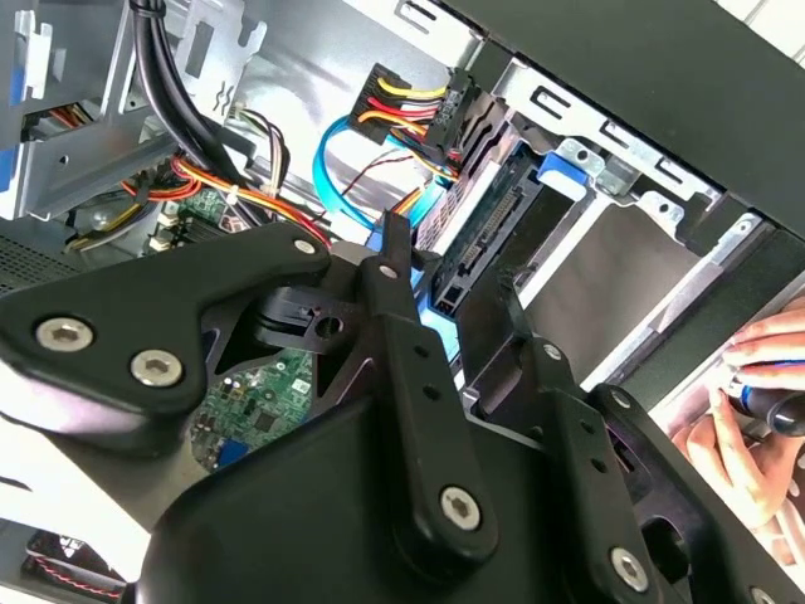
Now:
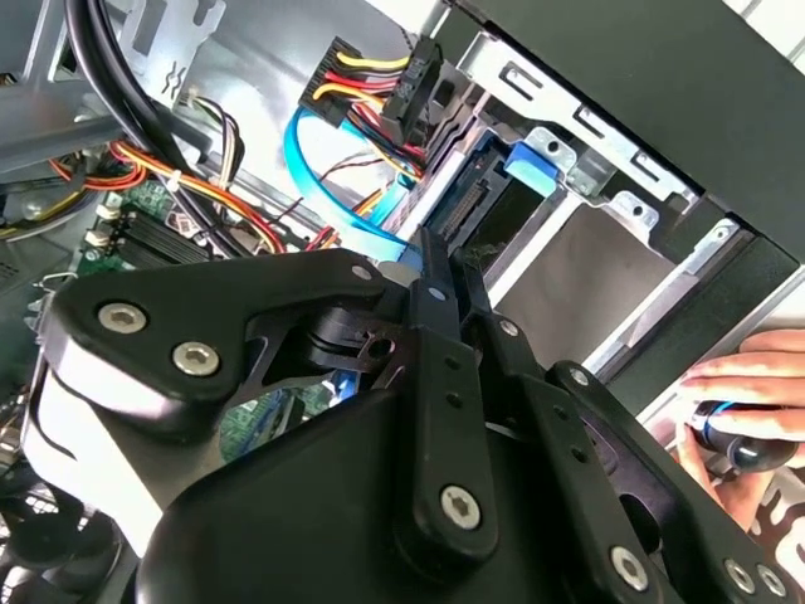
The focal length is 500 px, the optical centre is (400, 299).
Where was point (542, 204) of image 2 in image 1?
[573, 206]
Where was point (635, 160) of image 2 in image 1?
[660, 165]
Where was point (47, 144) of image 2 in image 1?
[117, 167]
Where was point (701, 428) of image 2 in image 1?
[738, 395]
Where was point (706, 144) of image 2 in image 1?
[726, 148]
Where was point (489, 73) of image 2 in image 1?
[521, 97]
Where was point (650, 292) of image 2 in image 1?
[678, 282]
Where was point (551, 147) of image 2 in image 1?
[580, 156]
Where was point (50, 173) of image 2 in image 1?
[117, 188]
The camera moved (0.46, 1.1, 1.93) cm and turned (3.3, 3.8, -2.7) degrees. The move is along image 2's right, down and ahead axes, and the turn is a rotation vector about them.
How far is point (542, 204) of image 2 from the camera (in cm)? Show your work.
Same point in image 1: (573, 206)
Lens distortion: small
Without the rotation = (573, 206) rotated by (-3.3, -3.8, 2.7) degrees = (539, 244)
Disparity in y = 244 - 204 = 40 px
Pixels from centre = 244 - 299 = -55 px
Depth = (focal length * move down - pixels from centre * move ahead) / disparity = (500 * 1.1 - (-55) * 1.93) / 40 = (550 - (-106.15)) / 40 = 656.15 / 40 = 16.4 cm
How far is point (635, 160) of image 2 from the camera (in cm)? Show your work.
Same point in image 1: (660, 165)
Lens distortion: small
Without the rotation = (660, 165) rotated by (-3.3, -3.8, 2.7) degrees = (621, 210)
Disparity in y = 210 - 160 = 50 px
Pixels from centre = 210 - 299 = -89 px
Depth = (focal length * move down - pixels from centre * move ahead) / disparity = (500 * 1.1 - (-89) * 1.93) / 50 = (550 - (-171.77)) / 50 = 721.77 / 50 = 14.4 cm
